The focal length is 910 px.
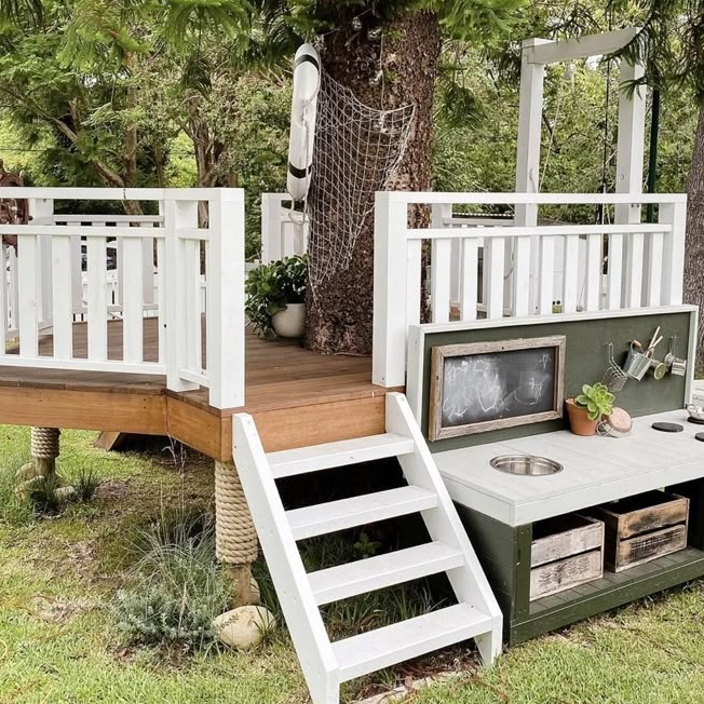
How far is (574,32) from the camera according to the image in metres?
6.52

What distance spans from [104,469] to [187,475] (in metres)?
0.61

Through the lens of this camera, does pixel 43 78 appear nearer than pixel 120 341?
No

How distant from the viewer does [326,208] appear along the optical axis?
494cm

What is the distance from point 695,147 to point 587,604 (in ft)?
19.0

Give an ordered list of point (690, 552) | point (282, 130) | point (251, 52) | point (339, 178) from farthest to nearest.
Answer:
point (282, 130)
point (251, 52)
point (339, 178)
point (690, 552)

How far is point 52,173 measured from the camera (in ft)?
55.8

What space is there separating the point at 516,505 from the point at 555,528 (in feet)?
1.83

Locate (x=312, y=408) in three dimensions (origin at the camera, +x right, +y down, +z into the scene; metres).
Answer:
(-0.16, 0.24, 3.77)

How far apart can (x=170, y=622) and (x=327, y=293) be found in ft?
6.98

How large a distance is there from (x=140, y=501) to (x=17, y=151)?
17677 mm

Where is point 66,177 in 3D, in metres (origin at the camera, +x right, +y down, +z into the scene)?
(-5.13, -3.13, 16.29)

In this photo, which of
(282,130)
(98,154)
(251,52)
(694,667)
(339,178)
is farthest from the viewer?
(98,154)

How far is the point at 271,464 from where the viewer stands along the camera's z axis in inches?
136

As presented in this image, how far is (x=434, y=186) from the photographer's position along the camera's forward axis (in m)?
13.1

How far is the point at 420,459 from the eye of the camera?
3733 mm

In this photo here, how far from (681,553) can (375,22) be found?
299 centimetres

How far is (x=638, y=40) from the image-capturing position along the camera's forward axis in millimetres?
4877

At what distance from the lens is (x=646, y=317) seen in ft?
15.5

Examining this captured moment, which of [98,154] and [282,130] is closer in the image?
[282,130]

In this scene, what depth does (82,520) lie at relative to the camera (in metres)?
5.07

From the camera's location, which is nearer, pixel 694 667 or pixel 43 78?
pixel 694 667

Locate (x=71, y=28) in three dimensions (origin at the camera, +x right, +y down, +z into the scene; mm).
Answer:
(-1027, -1185, 3326)
